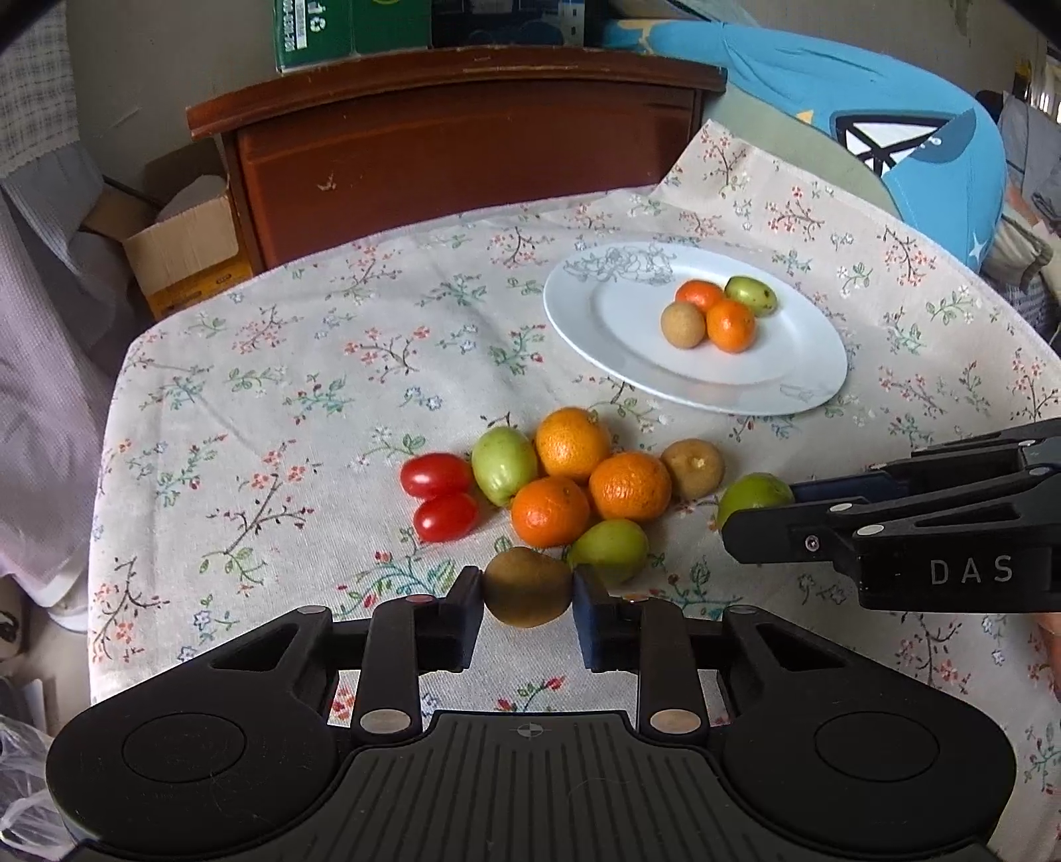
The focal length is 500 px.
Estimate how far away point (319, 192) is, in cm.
32.1
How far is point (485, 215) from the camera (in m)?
0.401
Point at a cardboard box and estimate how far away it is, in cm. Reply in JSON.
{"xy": [186, 245], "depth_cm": 37.6}
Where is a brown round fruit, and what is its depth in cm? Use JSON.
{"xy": [526, 586], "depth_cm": 14.5}
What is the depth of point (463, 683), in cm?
15.9
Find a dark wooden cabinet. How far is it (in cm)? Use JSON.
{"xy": [458, 146], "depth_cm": 34.7}
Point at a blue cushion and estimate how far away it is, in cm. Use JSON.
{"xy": [894, 133], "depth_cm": 25.2}
